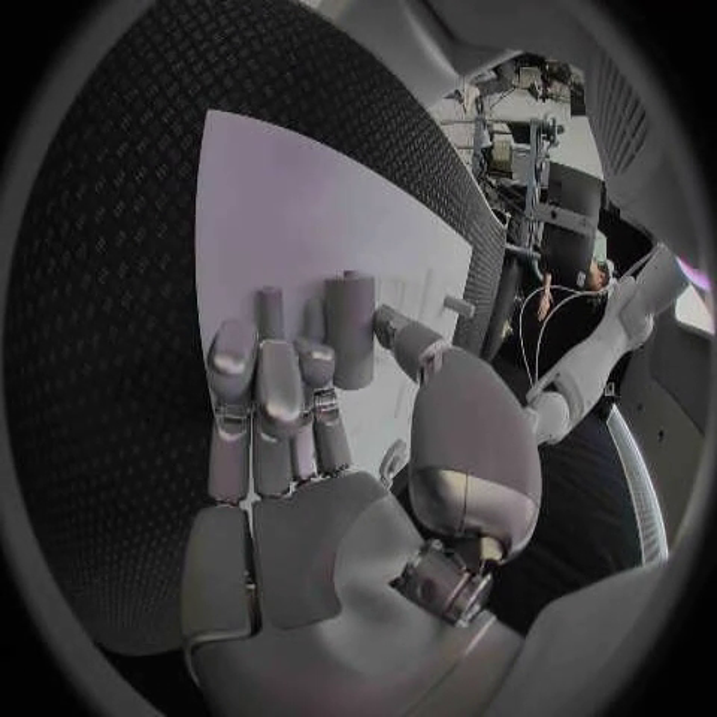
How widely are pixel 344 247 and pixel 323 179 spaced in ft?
0.135

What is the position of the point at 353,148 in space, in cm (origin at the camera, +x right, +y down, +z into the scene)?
(0.0, -12.0, 11.4)

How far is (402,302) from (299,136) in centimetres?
15.4

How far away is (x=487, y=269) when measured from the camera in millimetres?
425

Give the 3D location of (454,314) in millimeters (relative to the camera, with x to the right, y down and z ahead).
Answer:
(181, -61, 329)

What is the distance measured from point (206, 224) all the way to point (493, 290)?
0.714 m

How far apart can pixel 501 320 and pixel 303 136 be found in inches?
59.70

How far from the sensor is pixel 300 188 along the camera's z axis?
10.3 centimetres

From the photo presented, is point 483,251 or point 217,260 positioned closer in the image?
point 217,260

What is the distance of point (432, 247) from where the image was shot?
0.699ft

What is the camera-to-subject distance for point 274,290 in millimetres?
100

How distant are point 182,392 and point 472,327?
0.554m

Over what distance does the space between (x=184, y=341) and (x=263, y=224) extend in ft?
0.227

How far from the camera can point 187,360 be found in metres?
0.092

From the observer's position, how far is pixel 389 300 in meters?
0.188

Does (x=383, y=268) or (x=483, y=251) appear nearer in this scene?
(x=383, y=268)

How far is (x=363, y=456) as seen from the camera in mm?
261

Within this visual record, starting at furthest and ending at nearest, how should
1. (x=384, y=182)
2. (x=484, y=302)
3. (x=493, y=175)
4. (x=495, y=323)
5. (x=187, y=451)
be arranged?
(x=495, y=323) > (x=493, y=175) > (x=484, y=302) > (x=384, y=182) > (x=187, y=451)

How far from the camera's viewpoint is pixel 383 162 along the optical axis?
0.134 m

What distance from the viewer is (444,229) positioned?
0.221 metres

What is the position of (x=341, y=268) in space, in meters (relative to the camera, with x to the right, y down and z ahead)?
(-0.009, -0.052, 0.141)

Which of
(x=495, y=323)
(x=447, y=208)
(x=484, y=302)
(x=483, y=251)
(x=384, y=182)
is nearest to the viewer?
(x=384, y=182)

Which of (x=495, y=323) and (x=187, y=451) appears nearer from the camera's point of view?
(x=187, y=451)
